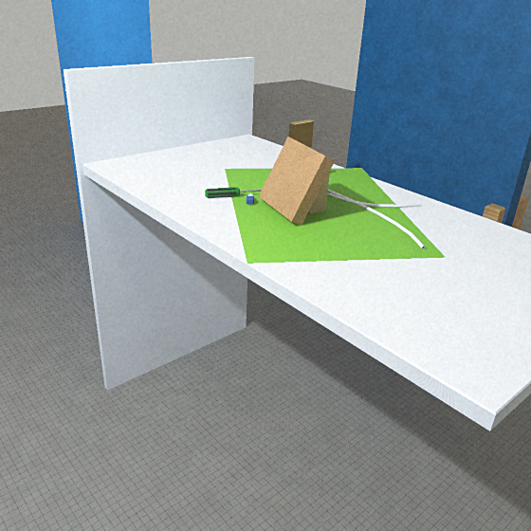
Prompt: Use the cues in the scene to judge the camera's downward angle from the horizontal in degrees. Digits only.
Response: 28

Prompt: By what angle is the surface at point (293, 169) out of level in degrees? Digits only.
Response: 63

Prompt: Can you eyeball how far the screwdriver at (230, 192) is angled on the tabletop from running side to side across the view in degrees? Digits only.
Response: 15

